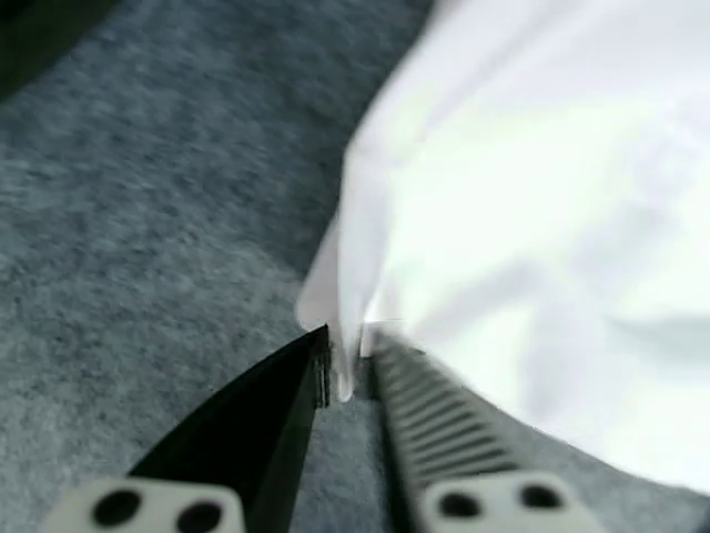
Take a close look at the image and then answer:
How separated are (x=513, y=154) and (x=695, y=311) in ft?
0.229

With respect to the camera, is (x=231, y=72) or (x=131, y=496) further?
(x=231, y=72)

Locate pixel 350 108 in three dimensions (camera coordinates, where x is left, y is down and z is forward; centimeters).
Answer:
(-0.1, -3.7, 12.2)

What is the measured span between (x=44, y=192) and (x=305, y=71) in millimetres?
74

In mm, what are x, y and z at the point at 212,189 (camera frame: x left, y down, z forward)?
(34, -19, 130)

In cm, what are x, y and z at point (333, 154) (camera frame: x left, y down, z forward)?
(0.3, -2.7, 12.7)

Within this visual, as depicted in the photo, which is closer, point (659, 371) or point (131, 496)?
point (131, 496)

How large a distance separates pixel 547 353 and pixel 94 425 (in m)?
0.142

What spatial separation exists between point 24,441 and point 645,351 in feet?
0.636

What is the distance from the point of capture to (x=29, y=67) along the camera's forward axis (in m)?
0.115

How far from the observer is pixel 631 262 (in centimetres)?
13.8

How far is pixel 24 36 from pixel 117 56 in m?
0.019

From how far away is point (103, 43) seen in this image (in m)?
0.115

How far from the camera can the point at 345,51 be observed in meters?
0.116

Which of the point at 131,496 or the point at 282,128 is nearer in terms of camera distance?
the point at 131,496

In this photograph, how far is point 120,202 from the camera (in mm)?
131

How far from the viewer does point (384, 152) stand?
0.127 metres

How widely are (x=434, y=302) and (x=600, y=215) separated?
0.049m

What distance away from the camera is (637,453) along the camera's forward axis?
155 mm

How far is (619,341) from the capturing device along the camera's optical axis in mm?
145

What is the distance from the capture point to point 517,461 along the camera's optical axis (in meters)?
0.083
